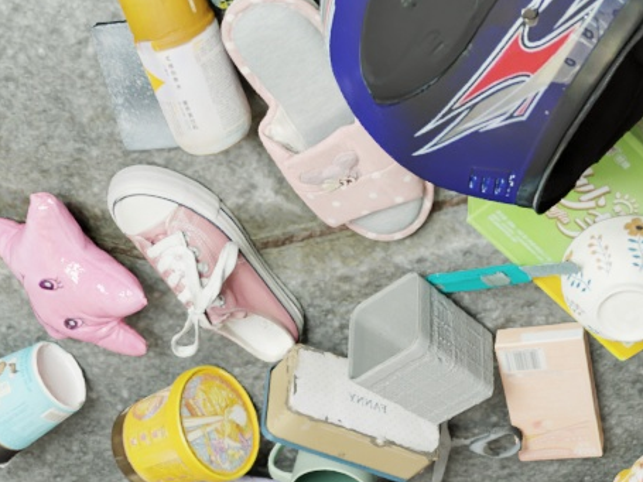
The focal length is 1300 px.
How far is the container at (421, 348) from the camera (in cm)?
120.6
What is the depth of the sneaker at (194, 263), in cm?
119.3
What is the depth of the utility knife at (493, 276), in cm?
111.9
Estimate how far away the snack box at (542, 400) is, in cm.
126.6
